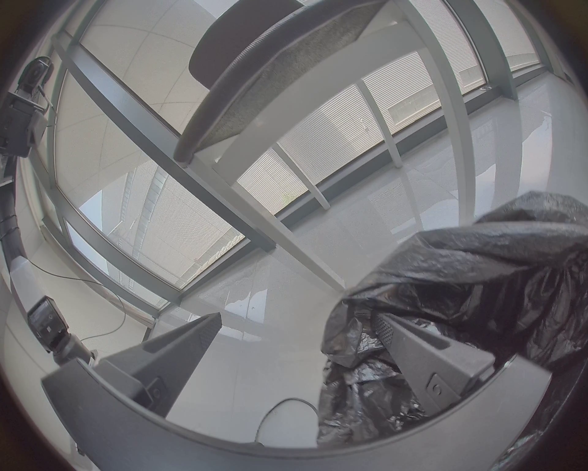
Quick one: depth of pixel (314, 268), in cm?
Roughly 32.1cm

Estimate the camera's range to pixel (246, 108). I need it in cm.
Roughly 17.5cm

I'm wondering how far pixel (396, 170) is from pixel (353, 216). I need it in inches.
Roughly 9.7in

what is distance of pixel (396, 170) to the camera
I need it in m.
Roughly 0.492m

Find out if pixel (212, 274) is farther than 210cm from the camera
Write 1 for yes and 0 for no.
0

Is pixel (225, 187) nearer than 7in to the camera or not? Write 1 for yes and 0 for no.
0

